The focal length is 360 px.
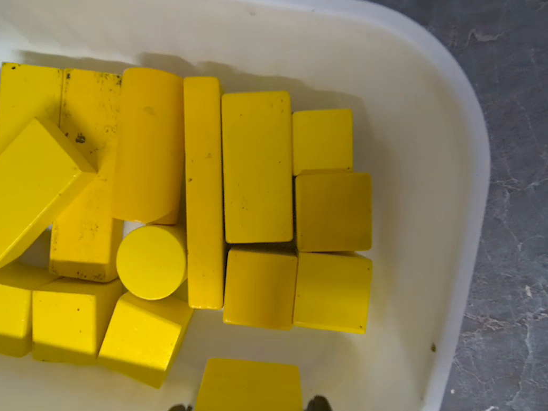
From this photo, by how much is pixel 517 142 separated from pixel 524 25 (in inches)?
2.00

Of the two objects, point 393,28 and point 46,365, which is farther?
point 46,365

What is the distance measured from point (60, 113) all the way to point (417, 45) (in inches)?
5.79

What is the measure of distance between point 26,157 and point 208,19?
0.304ft

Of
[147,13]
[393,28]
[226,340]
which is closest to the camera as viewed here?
[393,28]

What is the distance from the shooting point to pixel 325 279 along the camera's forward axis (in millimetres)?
149

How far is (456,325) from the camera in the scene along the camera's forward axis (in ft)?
0.387

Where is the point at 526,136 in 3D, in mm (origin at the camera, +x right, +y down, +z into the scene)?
(120, -30, 187)

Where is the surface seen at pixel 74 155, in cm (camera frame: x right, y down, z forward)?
(-8.7, -2.0, 14.7)

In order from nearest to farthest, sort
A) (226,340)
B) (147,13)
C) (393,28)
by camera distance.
(393,28)
(147,13)
(226,340)

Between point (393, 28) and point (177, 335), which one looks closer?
point (393, 28)

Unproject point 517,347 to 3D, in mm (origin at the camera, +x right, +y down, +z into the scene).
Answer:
(121, 67, 188)

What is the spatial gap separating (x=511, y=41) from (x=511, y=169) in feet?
0.184

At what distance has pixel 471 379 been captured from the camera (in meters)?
0.187

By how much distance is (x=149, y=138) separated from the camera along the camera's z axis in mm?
150

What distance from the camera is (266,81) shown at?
6.47 inches

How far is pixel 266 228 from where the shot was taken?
0.149 metres

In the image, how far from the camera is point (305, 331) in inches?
6.98

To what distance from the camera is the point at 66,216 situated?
15.7 cm

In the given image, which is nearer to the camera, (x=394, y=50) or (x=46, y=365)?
(x=394, y=50)

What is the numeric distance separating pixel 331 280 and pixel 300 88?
0.259ft

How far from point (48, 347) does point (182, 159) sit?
9.8cm

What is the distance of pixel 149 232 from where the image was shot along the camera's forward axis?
0.146m
